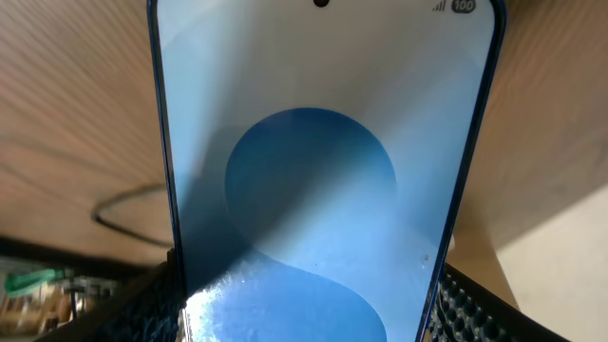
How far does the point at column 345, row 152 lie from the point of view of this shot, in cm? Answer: 7.4 centimeters
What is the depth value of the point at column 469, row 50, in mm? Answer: 64 millimeters
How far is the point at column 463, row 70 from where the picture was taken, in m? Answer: 0.066 meters
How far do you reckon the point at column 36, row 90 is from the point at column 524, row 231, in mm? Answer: 824 millimeters
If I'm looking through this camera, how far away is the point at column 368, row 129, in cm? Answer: 7.2 centimeters
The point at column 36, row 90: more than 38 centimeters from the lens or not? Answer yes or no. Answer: No
